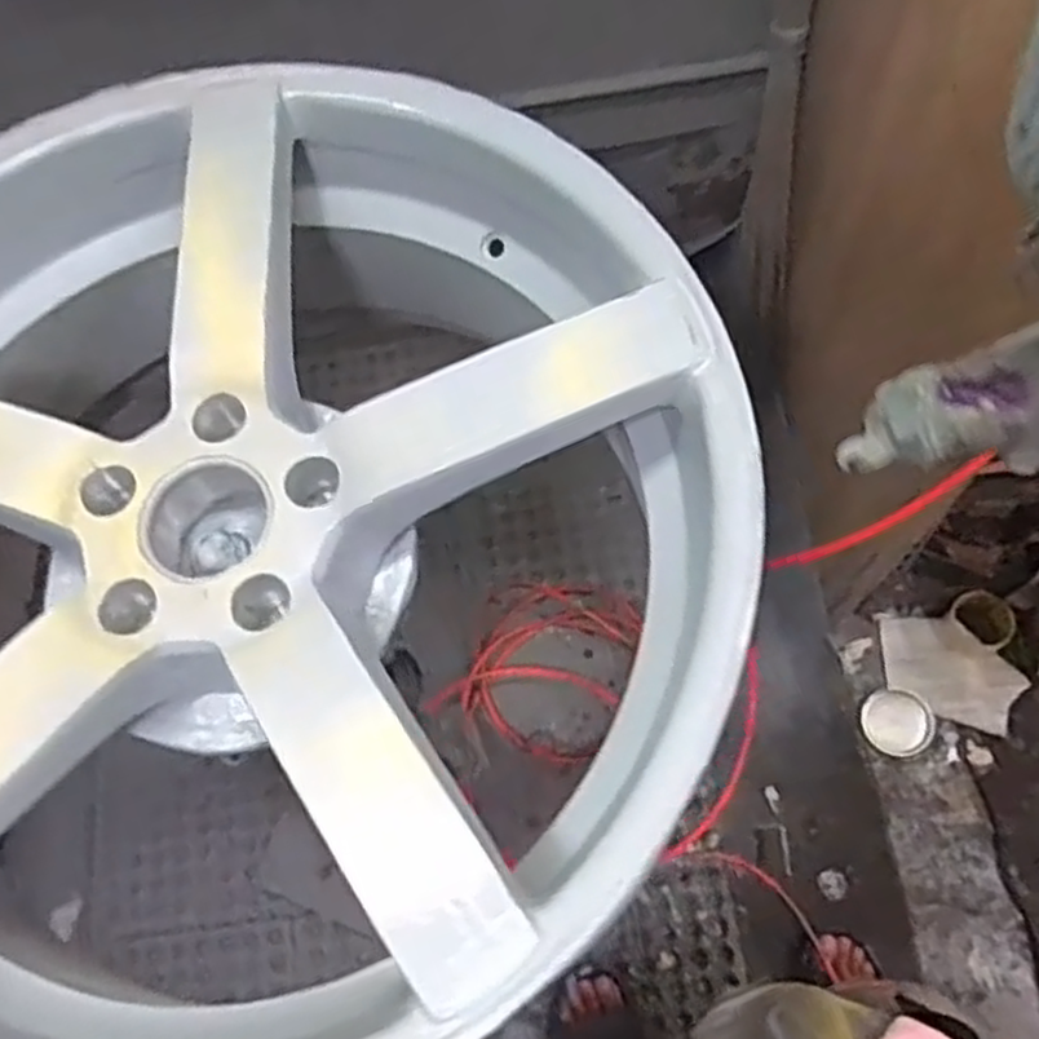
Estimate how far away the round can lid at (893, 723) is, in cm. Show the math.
Opposite edges: (859, 723), (936, 723)
Actual span ≈ 10.5 cm
Span in pixels = 936 − 859 = 77 px
Focal length ≈ 950 px
Depth = focal length × actual span / span in pixels = 950 × 10.5 / 77 = 129.5 cm
